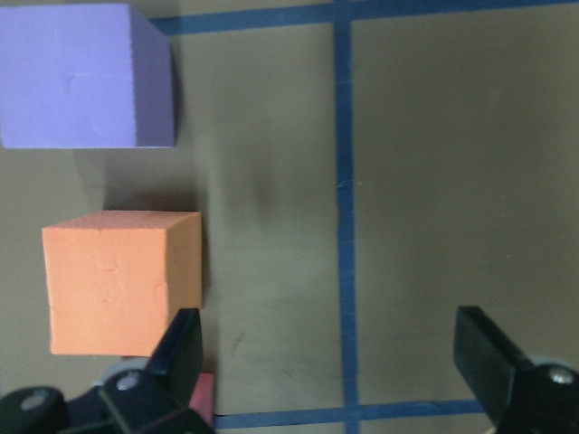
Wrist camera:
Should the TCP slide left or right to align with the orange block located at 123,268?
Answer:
Left.
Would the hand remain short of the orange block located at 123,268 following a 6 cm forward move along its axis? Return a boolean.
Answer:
False
